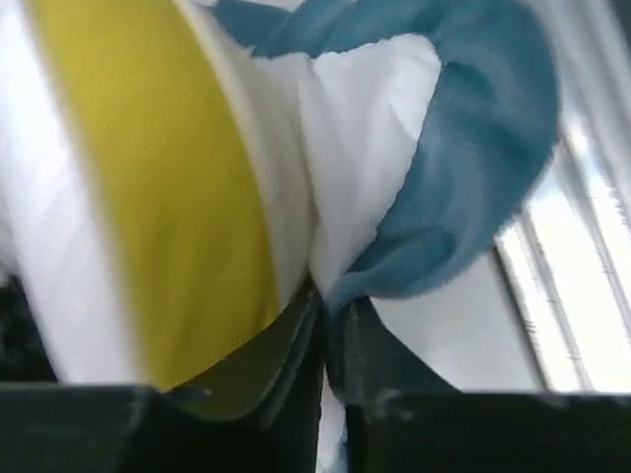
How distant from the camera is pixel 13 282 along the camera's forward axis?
223 millimetres

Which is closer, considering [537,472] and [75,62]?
[537,472]

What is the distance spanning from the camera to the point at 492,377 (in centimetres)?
26.2

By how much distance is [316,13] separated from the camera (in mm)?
221

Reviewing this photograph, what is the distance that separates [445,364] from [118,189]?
18.7 centimetres

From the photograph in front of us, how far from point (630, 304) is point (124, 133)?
0.764 ft

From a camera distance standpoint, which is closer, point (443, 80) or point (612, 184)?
point (443, 80)

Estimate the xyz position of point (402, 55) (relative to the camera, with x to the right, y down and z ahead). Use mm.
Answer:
(27, -55, 164)

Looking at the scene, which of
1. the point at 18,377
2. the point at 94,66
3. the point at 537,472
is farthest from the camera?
the point at 18,377

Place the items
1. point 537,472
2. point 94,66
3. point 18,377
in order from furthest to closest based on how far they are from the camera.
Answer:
1. point 18,377
2. point 94,66
3. point 537,472

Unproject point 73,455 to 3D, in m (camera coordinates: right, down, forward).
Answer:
(-0.014, 0.013, 0.032)

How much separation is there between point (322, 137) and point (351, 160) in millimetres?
12

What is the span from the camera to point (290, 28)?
0.228 metres

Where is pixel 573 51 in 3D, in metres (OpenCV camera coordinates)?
(0.122, -0.088, 0.247)

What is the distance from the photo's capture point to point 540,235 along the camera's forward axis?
254 mm

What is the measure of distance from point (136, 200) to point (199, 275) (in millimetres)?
24

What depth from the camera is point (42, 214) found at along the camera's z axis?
14.3 cm

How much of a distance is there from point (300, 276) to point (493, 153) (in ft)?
0.207

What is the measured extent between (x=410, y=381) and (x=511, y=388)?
205mm

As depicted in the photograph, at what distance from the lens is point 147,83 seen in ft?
0.464

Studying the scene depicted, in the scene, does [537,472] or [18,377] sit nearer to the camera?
[537,472]

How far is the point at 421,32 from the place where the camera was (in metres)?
0.169

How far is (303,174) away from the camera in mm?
161
